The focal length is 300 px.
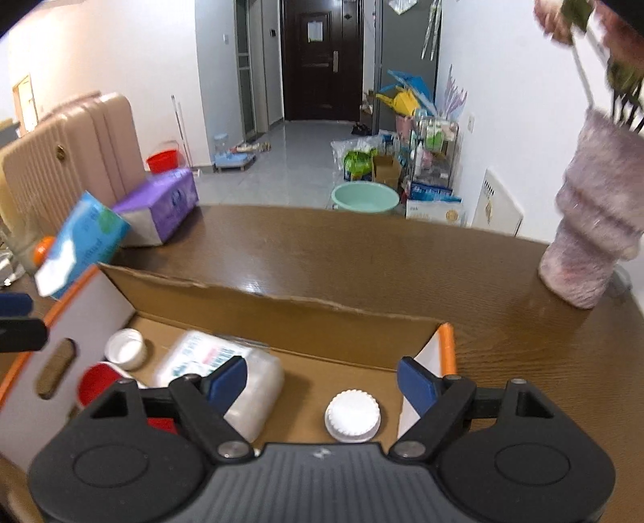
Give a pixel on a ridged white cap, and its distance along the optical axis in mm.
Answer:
(353, 415), 188 mm

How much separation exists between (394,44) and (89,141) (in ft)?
8.571

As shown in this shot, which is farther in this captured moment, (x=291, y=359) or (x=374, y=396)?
(x=291, y=359)

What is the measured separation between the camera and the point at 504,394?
7.2 cm

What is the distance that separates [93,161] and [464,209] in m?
1.529

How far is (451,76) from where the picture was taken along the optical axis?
1676mm

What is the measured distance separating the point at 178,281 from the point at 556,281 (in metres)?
0.424

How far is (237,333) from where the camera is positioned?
249 millimetres

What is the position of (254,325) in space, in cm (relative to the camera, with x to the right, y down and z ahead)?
(-5.5, 5.1, 23.5)

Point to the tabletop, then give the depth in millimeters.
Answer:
(362, 257), 359 millimeters

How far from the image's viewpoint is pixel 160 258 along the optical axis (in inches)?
14.47

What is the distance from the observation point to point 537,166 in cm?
72.8

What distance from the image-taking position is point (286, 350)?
0.245m

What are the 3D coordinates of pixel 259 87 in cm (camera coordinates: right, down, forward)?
(-79.0, -226.3, 335.4)

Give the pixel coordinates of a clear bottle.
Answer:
(262,382)

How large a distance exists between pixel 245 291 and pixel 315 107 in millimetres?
4531

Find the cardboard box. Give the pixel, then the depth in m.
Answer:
(281, 322), 0.224 m

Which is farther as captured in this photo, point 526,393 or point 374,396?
point 374,396

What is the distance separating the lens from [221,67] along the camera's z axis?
92.25 inches

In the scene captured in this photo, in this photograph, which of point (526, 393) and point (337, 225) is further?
point (337, 225)

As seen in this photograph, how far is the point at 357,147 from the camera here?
2.376 m
